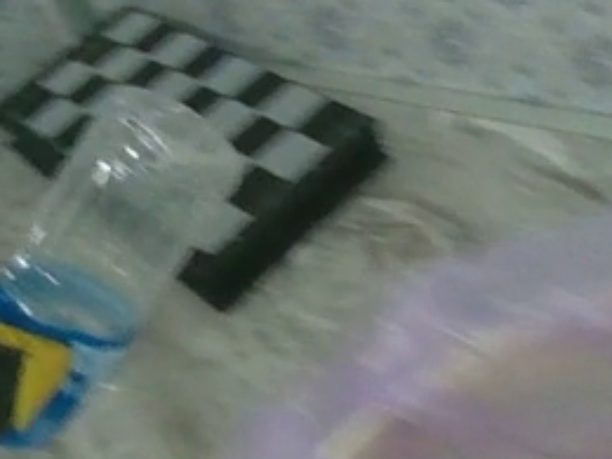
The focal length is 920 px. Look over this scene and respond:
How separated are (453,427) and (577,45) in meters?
0.51

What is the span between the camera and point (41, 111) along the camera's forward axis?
83.0 centimetres

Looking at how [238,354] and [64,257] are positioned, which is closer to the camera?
[64,257]

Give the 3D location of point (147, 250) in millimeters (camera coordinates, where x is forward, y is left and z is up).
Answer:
(404, 71, -9)

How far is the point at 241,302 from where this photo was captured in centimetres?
66.3

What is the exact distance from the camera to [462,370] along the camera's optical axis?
22.0cm

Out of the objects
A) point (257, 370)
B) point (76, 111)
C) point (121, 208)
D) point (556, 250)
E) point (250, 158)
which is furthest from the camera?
point (76, 111)

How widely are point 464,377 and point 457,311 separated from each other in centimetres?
1.7

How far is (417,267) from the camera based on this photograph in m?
0.64

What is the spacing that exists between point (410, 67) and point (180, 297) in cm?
27.7

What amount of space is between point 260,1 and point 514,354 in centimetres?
64.9

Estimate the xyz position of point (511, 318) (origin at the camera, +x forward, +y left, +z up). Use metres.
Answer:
(0.219, -0.048, -0.021)

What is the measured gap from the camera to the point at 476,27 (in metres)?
0.71

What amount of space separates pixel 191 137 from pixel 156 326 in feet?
1.04

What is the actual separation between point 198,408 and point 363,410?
40.7 cm

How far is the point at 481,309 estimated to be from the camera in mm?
225

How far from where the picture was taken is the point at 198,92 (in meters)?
0.78

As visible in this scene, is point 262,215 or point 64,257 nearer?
point 64,257

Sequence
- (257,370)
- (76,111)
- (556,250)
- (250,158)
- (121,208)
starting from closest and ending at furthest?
(556,250) → (121,208) → (257,370) → (250,158) → (76,111)

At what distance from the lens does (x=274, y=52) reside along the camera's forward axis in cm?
86.2

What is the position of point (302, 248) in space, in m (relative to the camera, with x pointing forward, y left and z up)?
(0.680, 0.003, -0.014)

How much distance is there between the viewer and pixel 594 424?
0.22m

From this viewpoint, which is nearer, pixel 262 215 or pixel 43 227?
pixel 43 227
